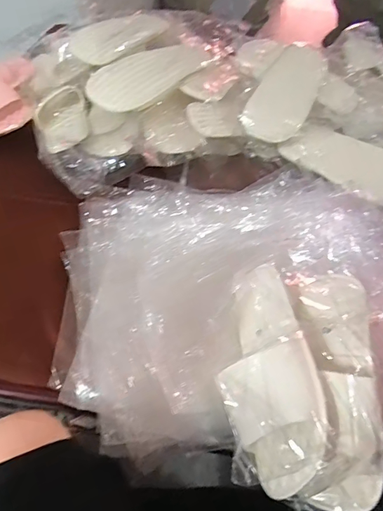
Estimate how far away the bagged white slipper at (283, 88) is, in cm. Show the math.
Edges: (311, 45), (263, 141)
Real size across the view ≈ 18.9 cm
Apparent size = √((311 - 263)² + (141 - 45)²) = 107 px
Focal length ≈ 410 px
Depth = focal length · real size / apparent size = 410 · 18.9 / 107 = 72.4 cm
